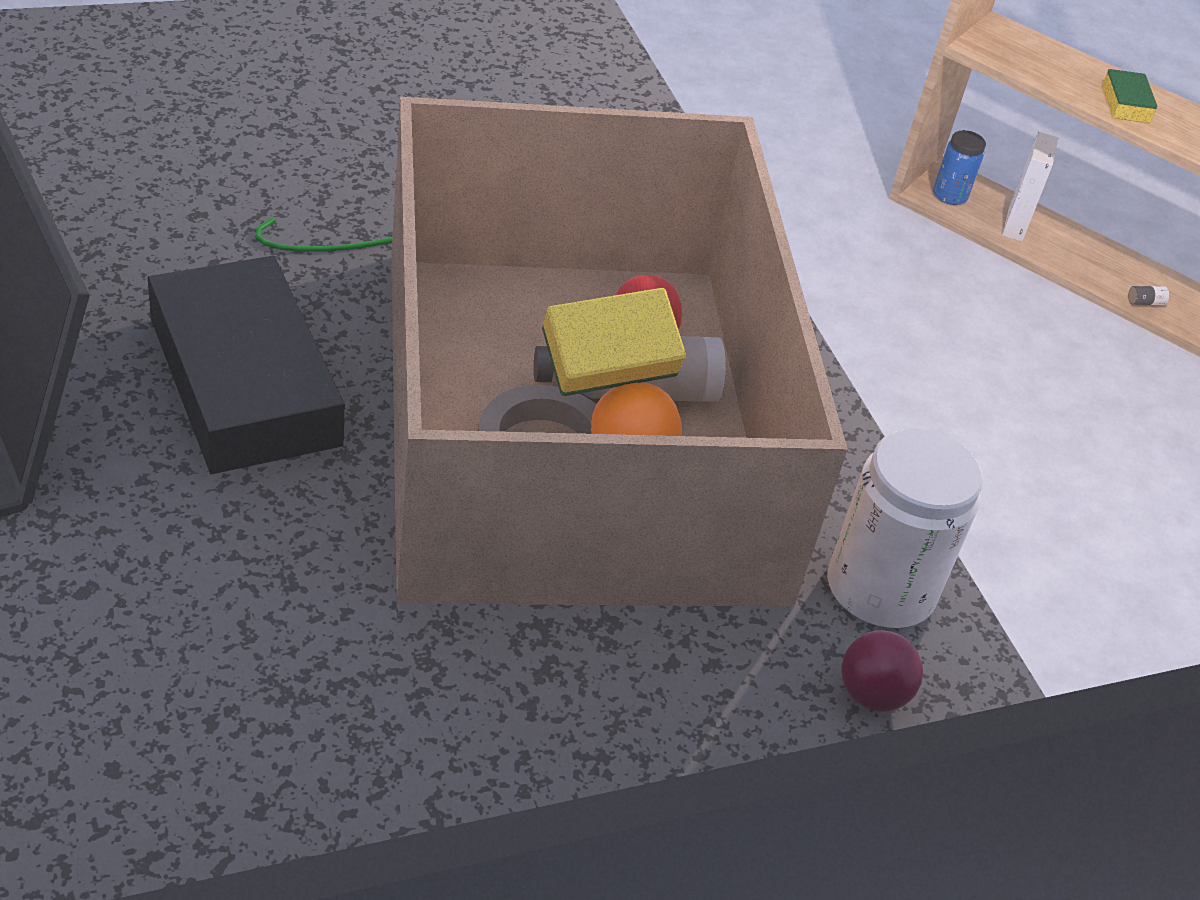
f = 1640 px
width (the box seen at <245, 364>) (meters) = 0.11
width (the ball seen at <882, 671>) (meters) = 0.06
the sponge seen at <613, 341> actual length (meters) = 0.10
object length the jar seen at <905, 527> (meters) = 0.15
width across the jar seen at <905, 527> (meters) = 0.08
the sponge seen at <613, 341> measured width (meters) = 0.07
